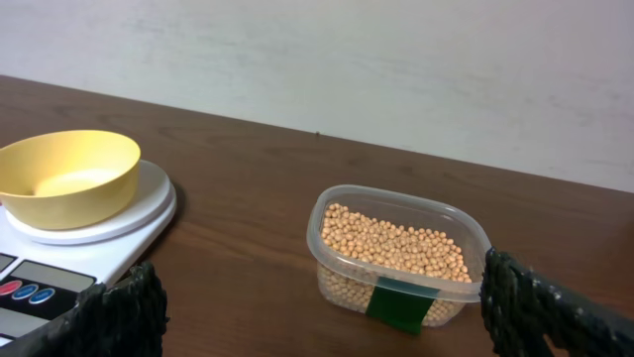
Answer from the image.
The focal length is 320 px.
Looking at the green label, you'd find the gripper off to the left in this shot.
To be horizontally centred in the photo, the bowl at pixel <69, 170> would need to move right.
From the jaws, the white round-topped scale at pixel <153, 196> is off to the left as seen in the photo.
